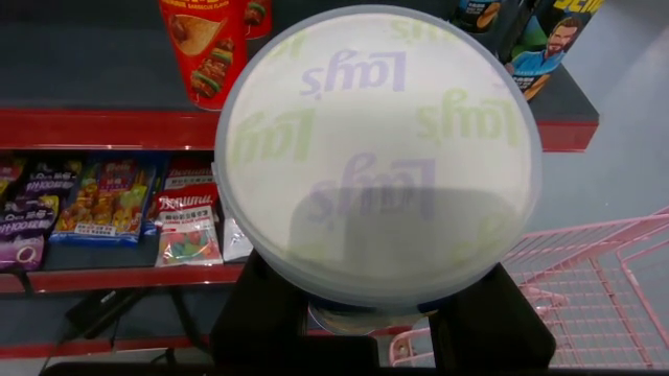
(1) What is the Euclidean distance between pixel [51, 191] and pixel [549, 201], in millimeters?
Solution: 1757
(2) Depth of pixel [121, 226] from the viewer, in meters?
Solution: 0.679
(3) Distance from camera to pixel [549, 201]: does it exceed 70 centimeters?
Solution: yep
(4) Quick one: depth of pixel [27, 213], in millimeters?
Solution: 692
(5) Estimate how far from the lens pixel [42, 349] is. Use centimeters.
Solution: 92.4
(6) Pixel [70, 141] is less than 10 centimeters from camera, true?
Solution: nope
